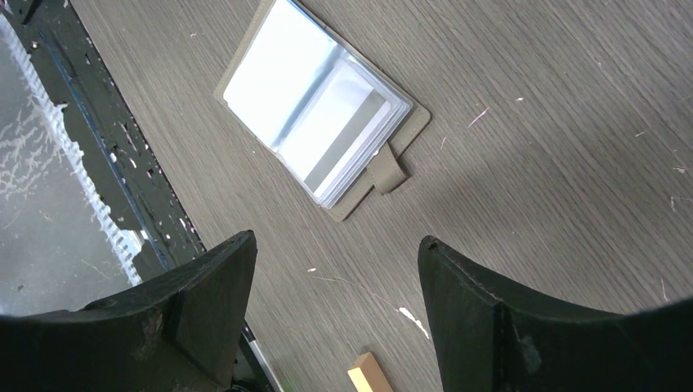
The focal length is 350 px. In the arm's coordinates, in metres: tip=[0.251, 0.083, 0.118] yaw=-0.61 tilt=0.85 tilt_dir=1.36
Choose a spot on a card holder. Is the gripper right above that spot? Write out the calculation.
Card holder: at (383, 175)
Where the gripper would land: (401, 210)
Offset right in the image ≈ -0.009 m
Offset up in the image ≈ 0.025 m
Image right, in the arm's axes = (cos(yaw), sin(yaw)) = (cos(-0.61), sin(-0.61)) = (0.820, -0.573)
Image up, in the arm's axes = (-sin(yaw), cos(yaw)) = (0.573, 0.820)
Move = offset right * image right + offset up * image up = -0.009 * (0.820, -0.573) + 0.025 * (0.573, 0.820) = (0.007, 0.026) m
New position = tip + move = (0.251, 0.083) + (0.007, 0.026) = (0.258, 0.109) m
Distance to move = sqrt(0.007^2 + 0.026^2) = 0.027 m
Lined up (within 0.02 m)? 0.027 >= 0.02, so no
